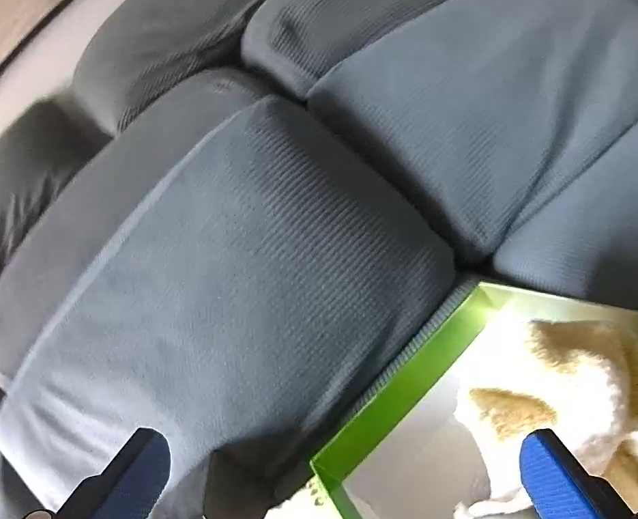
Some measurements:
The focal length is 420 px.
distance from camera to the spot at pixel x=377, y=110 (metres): 0.529
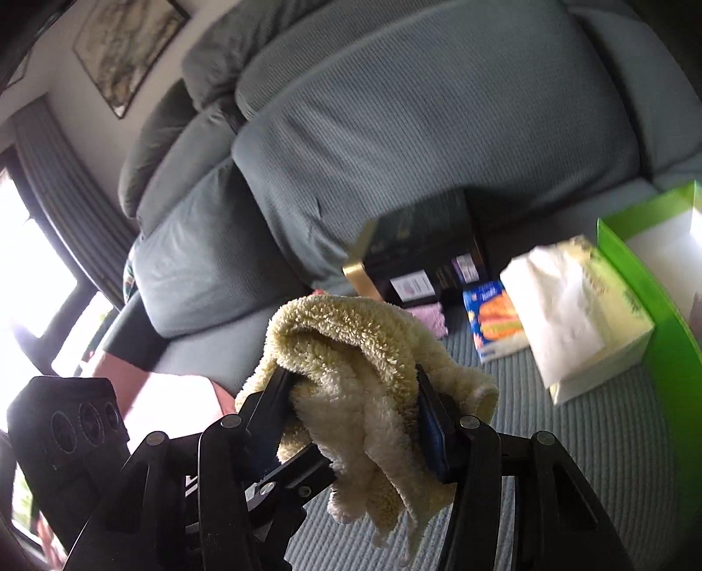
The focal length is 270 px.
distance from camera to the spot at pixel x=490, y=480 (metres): 0.051
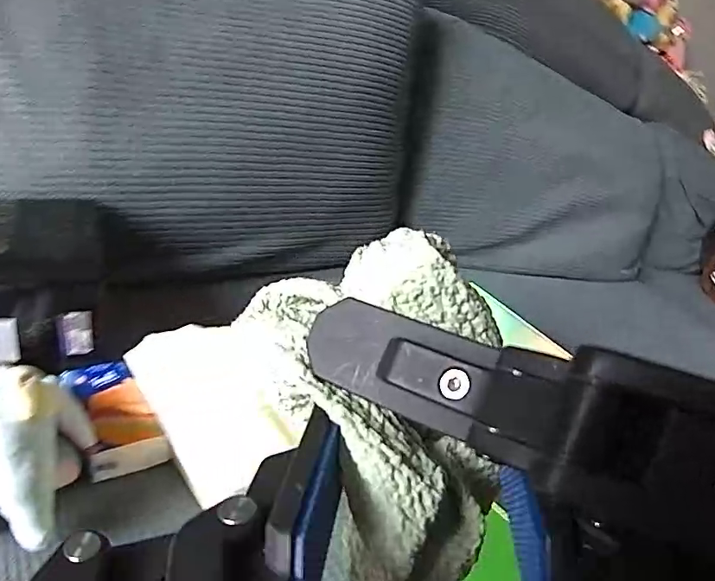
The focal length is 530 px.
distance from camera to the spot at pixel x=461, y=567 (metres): 0.116
